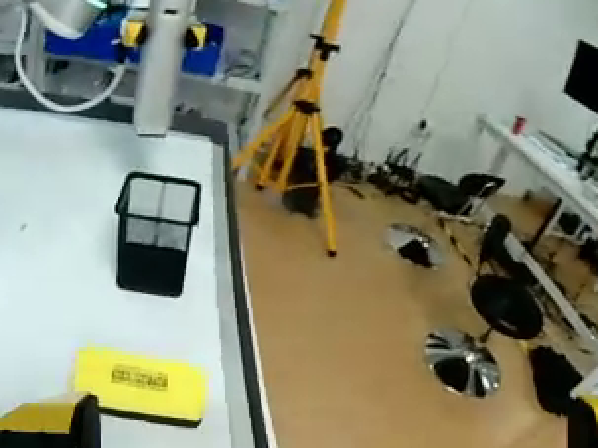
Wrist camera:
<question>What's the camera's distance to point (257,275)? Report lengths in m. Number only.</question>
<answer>1.675</answer>
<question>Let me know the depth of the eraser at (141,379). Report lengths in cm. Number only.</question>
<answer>29.7</answer>
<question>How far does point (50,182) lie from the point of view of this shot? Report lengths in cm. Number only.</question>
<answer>49.7</answer>
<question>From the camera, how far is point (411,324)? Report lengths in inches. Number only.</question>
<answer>66.5</answer>
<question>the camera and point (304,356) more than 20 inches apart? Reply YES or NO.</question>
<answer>YES</answer>
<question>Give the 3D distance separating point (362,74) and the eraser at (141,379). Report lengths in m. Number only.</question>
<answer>2.565</answer>
